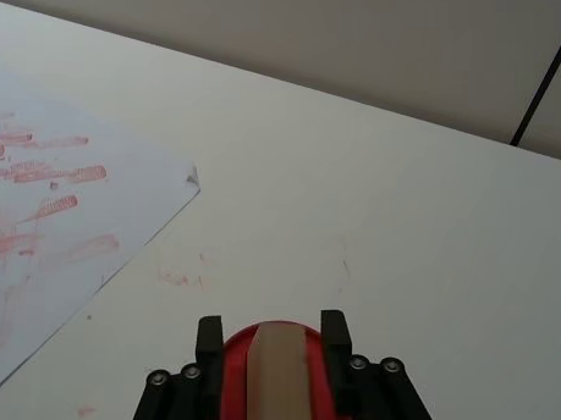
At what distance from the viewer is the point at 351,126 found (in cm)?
32.6

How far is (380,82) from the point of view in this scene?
0.343m

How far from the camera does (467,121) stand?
13.05 inches

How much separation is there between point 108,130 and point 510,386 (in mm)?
278

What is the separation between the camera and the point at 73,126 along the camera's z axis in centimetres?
32.3

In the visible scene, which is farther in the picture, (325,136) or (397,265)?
(325,136)

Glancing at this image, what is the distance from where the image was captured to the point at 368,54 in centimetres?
33.4

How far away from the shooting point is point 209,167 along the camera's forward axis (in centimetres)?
30.3

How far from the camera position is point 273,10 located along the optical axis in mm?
345

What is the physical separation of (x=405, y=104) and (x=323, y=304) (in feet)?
0.568

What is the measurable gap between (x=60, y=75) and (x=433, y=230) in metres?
0.291

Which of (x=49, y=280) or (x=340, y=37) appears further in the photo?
(x=340, y=37)

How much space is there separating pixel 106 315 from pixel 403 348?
146 mm

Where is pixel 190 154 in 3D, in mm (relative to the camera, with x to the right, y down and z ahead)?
(-59, -36, 310)

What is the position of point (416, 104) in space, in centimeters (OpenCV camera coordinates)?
(9.5, -7.5, 34.2)

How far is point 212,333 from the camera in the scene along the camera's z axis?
0.517 feet

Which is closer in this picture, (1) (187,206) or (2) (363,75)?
(1) (187,206)
